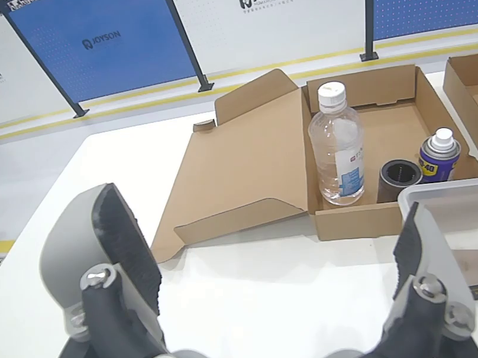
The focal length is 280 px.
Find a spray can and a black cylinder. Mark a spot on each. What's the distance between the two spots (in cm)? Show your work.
Spray can: pixel (441, 150), depth ≈ 32.9 cm
Black cylinder: pixel (396, 174), depth ≈ 37.3 cm
Offset in the image plane ≈ 4.3 cm
Depth offset = 37.3 − 32.9 = 4.4 cm
Distance = √(offset in the image plane² + depth offset²) = √(4.3² + 4.4²) = 6.2 cm
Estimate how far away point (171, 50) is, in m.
2.504
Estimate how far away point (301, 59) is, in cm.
250.4
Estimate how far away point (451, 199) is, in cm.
31.1
